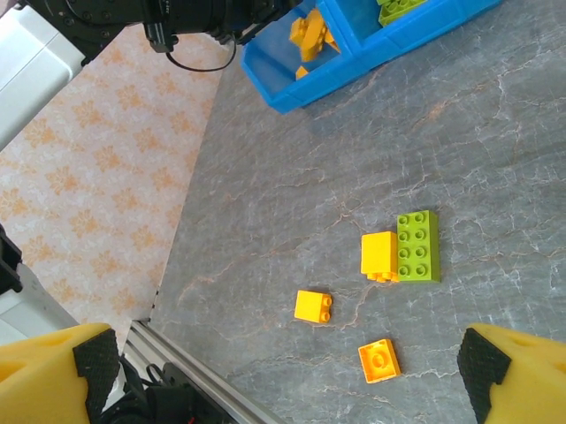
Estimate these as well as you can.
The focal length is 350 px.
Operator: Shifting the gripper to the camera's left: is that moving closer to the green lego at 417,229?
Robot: no
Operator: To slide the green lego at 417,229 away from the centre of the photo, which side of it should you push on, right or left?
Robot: left
